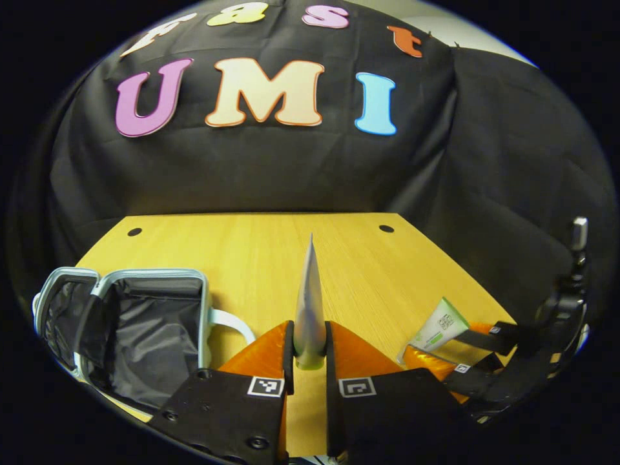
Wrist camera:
Question: Taking depth into account, what's the distance between point (252, 250) and point (270, 216)? Answer in a sentence.
Answer: It's about 216mm.

Question: Does point (252, 250) fall at a range of less than 700mm from the camera? Yes or no?
Answer: yes

Question: From this vantage point, how far off is point (406, 225)? Tell me briefly.
Answer: 729mm, roughly.

Question: distance camera point (270, 216)
Answer in a sentence.
Answer: It's roughly 685mm from the lens.

Question: Who is nearer to the camera, point (383, 174) or point (296, 136)? Tell me briefly.
Answer: Point (296, 136), it seems.

